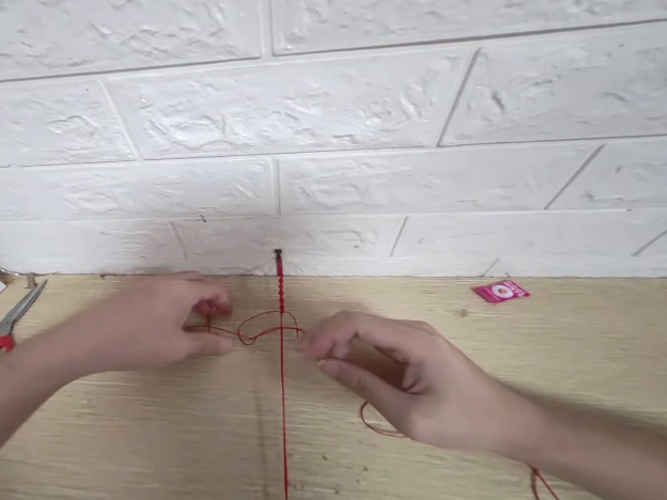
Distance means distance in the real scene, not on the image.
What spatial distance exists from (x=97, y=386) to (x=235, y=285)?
0.167 meters

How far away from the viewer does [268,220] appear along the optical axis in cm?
28.4

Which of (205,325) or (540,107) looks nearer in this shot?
(540,107)

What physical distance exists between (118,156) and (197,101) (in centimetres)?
8.1

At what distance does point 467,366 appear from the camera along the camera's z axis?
0.242 meters

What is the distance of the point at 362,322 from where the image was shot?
0.237 m

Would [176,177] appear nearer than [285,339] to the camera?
Yes

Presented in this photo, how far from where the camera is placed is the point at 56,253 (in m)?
0.299

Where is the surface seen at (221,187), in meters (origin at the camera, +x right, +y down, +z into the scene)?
(-0.083, -0.063, 0.241)

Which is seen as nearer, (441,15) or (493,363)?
(441,15)

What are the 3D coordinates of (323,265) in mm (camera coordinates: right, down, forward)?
(-12, 21, 362)

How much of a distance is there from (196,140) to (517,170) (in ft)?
0.720

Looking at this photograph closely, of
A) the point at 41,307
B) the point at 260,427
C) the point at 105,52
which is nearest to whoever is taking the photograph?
the point at 105,52

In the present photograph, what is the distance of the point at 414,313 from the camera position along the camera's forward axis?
0.361 m

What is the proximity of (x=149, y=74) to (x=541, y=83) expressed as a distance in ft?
0.698

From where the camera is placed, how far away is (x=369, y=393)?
0.242 m

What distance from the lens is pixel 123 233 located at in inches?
11.01

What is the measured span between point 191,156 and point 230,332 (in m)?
0.210

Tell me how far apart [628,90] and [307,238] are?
223 mm

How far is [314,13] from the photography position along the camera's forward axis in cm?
14.7

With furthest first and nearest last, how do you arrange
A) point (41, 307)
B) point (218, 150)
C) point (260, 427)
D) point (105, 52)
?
point (41, 307), point (260, 427), point (218, 150), point (105, 52)

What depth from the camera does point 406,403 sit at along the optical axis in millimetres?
232

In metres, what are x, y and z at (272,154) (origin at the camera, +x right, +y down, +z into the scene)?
(-0.040, -0.086, 0.222)
